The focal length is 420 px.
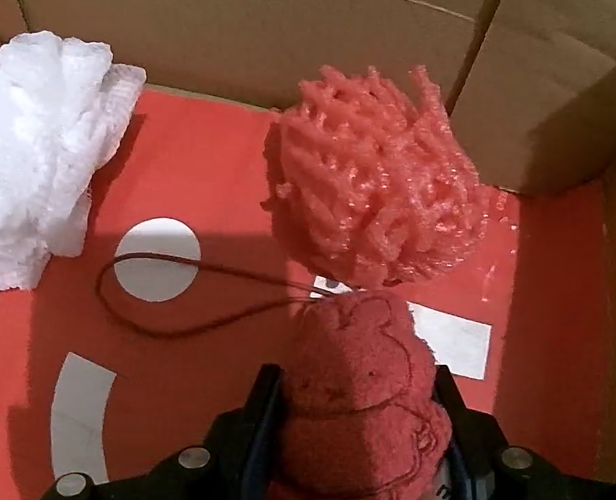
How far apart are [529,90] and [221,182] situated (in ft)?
0.375

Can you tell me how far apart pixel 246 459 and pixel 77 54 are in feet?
0.414

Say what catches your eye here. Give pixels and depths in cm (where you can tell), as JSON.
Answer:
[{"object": "dark red plush towel", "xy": [361, 415], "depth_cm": 8.4}, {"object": "red mesh pouf", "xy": [381, 190]}]

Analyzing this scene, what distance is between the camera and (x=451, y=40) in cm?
11.6

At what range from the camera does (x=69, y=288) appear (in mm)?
132

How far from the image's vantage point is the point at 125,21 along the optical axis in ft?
0.481

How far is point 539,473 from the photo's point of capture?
6.2cm

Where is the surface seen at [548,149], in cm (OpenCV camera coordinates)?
(8.8, -3.9, 13.4)

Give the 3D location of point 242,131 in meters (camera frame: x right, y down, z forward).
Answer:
(-0.027, -0.048, 0.167)

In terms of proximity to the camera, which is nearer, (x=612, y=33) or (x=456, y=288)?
(x=612, y=33)

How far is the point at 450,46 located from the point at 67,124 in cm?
12.0

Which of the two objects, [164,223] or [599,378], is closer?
[599,378]

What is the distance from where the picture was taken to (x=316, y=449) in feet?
0.271

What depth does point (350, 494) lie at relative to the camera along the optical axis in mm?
74

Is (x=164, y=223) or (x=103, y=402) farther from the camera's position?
(x=164, y=223)

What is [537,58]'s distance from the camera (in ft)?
0.351

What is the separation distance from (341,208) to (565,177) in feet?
0.325

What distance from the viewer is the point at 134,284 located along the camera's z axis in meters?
0.135
